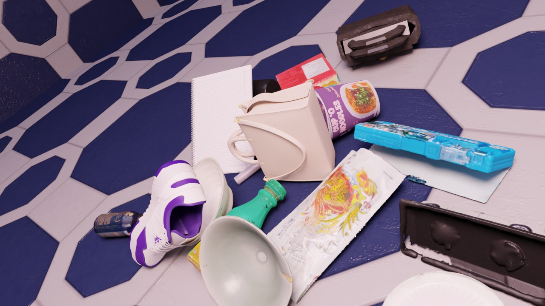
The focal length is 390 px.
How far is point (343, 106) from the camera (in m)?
0.747
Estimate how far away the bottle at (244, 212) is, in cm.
70.5
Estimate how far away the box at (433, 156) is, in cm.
66.5
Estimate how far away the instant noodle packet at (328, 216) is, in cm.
65.7
